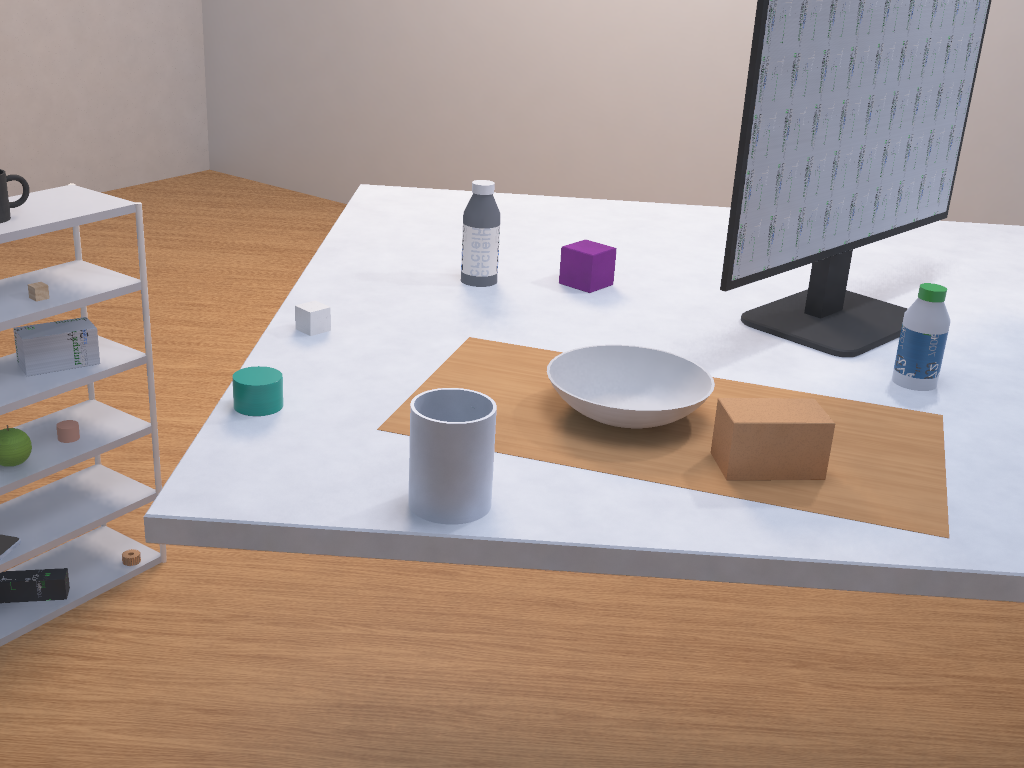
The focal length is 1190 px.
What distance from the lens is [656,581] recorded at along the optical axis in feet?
7.855

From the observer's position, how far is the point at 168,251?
4.186m

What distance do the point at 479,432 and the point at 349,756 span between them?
3.448 feet

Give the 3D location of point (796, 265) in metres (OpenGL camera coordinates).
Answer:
(0.345, 0.144, -1.446)

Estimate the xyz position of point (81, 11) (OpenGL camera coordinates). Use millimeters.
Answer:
(-1645, 1423, -4553)

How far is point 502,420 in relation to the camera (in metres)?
1.236

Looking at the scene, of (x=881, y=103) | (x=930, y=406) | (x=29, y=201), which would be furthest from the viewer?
(x=29, y=201)

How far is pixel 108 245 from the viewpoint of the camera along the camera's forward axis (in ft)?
13.818

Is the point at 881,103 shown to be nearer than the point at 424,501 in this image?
No

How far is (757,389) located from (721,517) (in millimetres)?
310

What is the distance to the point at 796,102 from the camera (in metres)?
1.329

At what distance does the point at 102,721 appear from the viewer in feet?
6.308

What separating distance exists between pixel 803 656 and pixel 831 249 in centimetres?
97.2

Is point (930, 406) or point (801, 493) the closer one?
point (801, 493)

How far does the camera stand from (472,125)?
14.471 feet

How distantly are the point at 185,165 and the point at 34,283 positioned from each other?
3.306 metres

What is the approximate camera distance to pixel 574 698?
2041 millimetres
